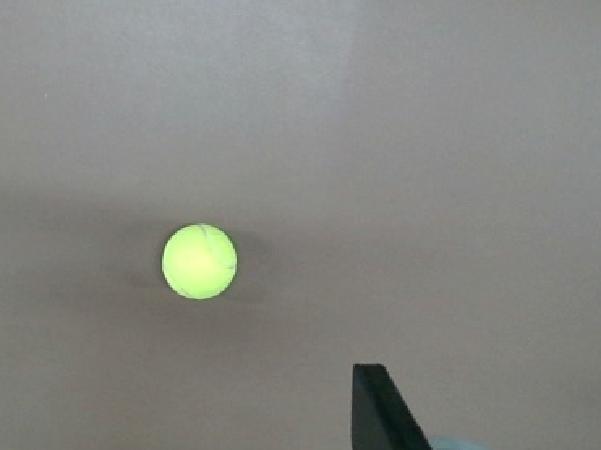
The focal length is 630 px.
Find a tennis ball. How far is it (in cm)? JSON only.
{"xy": [200, 263], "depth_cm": 54.1}
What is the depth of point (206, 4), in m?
0.57
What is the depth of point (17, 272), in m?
0.59
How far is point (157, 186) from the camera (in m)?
0.59
